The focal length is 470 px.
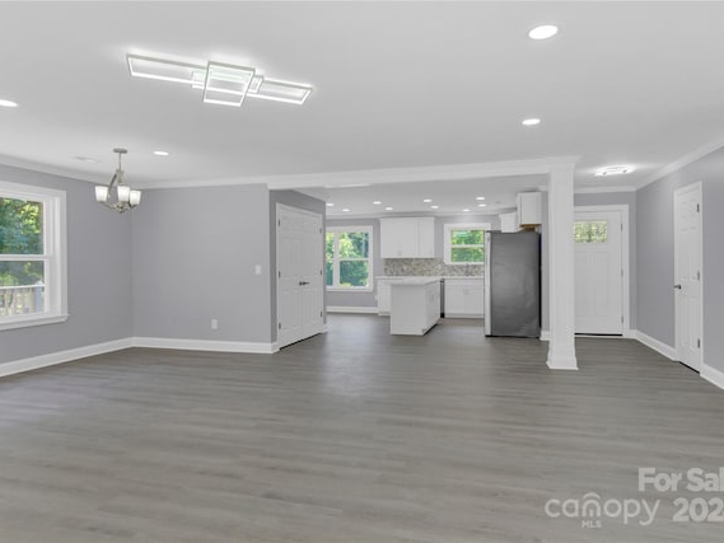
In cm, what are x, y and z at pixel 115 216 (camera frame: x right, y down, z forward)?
(-349, -77, 660)

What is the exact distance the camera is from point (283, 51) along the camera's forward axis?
260 centimetres

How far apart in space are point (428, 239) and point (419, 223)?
0.44m

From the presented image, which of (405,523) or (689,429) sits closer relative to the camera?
(405,523)

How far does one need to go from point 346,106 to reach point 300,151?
4.92ft

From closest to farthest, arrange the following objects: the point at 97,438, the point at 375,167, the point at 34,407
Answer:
the point at 97,438
the point at 34,407
the point at 375,167

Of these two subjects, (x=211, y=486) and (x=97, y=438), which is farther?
(x=97, y=438)

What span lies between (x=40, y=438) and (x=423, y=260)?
29.3 ft

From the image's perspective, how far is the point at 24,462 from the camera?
2869 millimetres

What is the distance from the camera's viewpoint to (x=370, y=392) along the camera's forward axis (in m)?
4.39

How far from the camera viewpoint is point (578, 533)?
81.9 inches

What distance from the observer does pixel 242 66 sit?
278cm

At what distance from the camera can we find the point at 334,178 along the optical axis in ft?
19.7

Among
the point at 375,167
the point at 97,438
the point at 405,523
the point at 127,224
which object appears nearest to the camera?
the point at 405,523

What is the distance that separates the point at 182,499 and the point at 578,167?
5.44 m

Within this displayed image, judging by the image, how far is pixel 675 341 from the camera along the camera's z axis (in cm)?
572

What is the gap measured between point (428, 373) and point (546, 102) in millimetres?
2997

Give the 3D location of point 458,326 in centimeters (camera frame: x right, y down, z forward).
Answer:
(190, 107, 913)

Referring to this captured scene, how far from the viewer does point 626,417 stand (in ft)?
11.8

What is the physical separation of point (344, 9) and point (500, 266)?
20.6 ft

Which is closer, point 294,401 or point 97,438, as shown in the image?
point 97,438

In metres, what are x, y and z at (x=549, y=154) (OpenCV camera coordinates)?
(2.01, -1.26, 5.01)

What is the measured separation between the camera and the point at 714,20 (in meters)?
2.26
